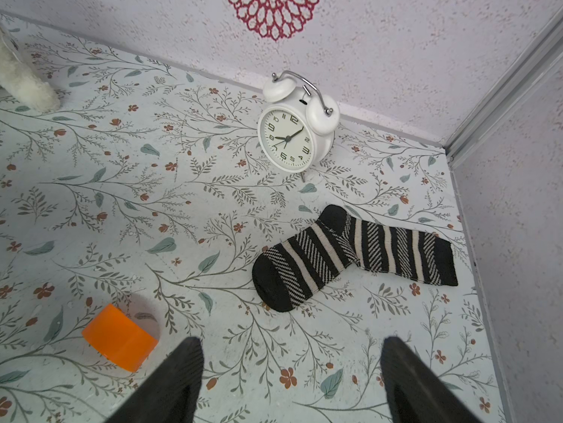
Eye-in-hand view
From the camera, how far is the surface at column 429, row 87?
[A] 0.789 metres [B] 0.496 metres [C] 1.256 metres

B

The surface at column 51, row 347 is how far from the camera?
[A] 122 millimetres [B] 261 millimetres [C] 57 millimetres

B

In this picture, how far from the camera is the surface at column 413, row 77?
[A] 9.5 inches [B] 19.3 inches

B

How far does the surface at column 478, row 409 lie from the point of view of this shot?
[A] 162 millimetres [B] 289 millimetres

B

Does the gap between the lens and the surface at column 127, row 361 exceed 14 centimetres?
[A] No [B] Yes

B

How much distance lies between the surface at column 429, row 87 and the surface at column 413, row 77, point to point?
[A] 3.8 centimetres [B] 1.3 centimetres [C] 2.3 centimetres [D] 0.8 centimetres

A

